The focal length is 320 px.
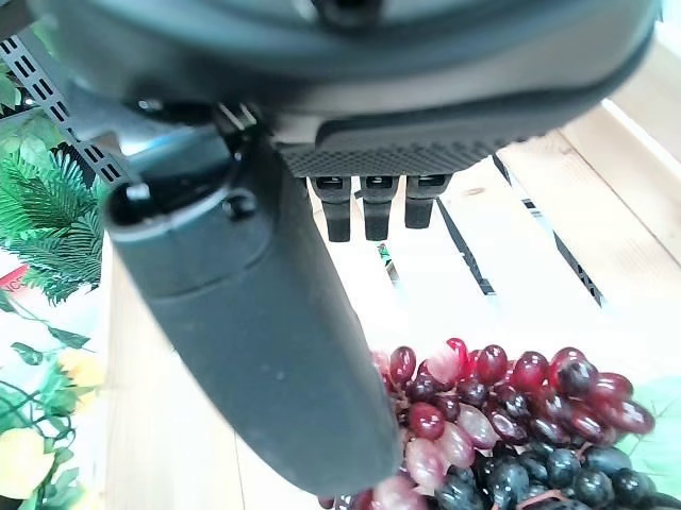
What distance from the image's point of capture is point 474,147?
63 millimetres

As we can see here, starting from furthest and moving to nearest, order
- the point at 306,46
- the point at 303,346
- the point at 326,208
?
the point at 326,208
the point at 303,346
the point at 306,46

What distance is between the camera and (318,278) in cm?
6.5

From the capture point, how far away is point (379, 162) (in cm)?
7.5

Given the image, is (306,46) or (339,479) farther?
(339,479)

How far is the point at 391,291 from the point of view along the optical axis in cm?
28.7

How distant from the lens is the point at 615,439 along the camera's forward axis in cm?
16.1

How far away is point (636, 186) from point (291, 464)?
0.864 feet

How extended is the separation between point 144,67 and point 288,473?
0.295 feet

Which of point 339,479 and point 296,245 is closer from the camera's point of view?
point 296,245

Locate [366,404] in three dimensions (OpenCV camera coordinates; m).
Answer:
(0.007, 0.035, 0.079)

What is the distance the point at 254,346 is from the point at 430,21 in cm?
5.8

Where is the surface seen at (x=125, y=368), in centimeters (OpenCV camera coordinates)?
(-15.6, 7.6, 23.3)

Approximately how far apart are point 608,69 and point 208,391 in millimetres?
89

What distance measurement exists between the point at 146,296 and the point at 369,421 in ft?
0.196

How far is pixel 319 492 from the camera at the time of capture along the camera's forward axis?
0.088 meters

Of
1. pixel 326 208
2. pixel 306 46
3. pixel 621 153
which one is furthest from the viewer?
pixel 621 153

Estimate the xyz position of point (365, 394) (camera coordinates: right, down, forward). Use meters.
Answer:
(0.007, 0.032, 0.078)

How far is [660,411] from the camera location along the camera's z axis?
18.6cm

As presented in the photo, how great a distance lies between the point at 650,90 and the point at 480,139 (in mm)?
195

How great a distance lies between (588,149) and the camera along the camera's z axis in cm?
23.7

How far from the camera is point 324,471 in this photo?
0.083 metres

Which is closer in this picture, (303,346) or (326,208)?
(303,346)
